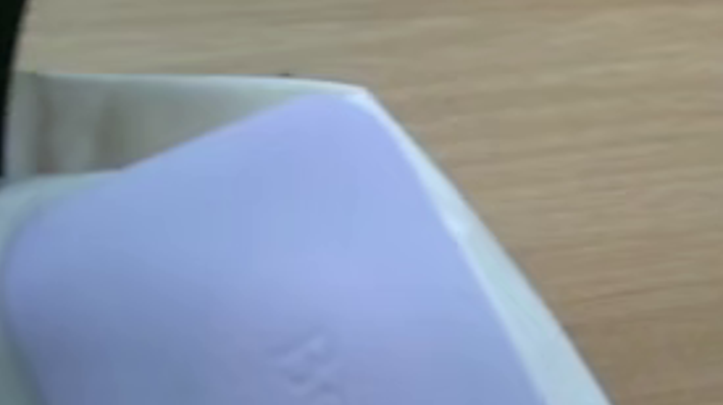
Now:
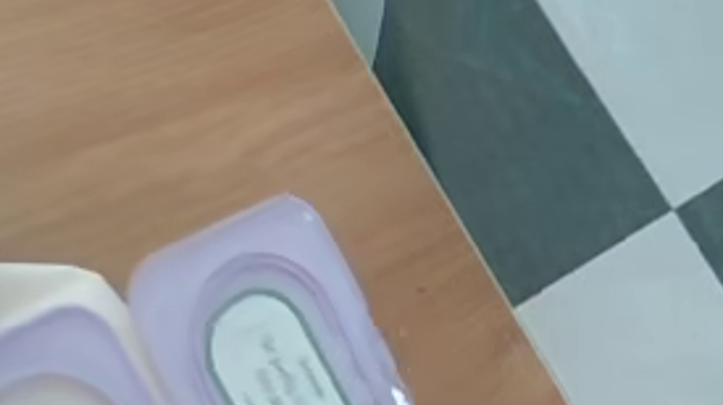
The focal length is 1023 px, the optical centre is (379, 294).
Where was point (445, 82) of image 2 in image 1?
out of view
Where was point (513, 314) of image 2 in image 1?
out of view
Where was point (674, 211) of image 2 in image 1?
out of view
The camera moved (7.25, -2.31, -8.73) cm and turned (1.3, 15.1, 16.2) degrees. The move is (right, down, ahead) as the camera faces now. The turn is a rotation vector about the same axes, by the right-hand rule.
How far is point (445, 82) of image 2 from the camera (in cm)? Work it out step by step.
In image 1: out of view, so can't triangulate
Estimated depth: about 43.6 cm
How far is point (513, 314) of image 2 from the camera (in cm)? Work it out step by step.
In image 1: out of view, so can't triangulate
Estimated depth: about 43.7 cm
